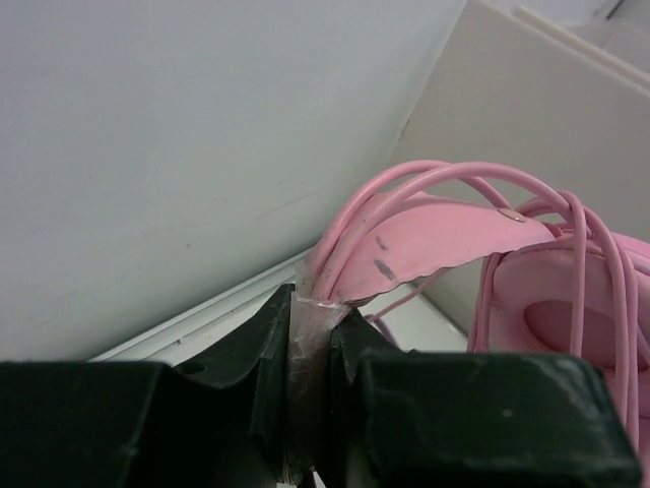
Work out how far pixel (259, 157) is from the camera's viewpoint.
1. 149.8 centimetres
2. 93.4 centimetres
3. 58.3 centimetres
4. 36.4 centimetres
3.
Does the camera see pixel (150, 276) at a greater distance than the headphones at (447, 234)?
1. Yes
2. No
1.
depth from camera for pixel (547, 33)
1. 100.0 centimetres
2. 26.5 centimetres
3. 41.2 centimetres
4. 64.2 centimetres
4.
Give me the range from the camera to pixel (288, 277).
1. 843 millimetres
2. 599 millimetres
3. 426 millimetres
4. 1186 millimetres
1.
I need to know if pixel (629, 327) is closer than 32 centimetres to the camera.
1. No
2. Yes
2.
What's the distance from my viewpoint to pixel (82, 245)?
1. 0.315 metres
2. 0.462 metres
2.
